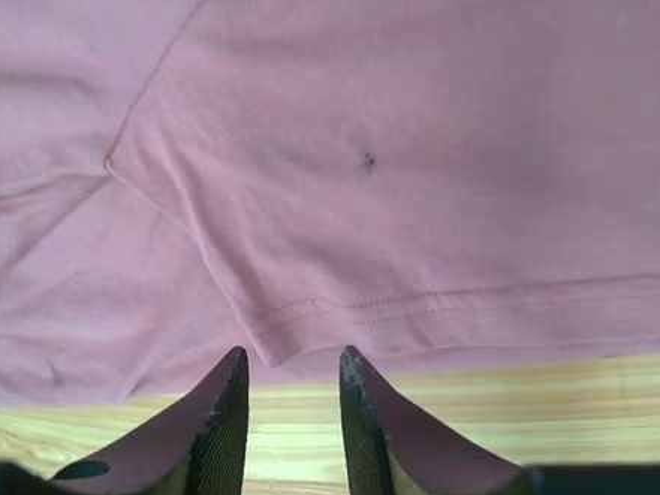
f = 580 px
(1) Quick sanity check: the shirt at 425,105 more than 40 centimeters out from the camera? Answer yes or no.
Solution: no
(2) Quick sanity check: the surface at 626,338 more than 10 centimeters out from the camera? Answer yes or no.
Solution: yes
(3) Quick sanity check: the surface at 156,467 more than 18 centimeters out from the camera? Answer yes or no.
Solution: no
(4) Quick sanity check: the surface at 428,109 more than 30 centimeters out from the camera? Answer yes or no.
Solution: no
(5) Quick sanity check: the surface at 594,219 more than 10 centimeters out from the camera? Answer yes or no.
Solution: yes
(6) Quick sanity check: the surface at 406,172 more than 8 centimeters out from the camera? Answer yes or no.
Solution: yes
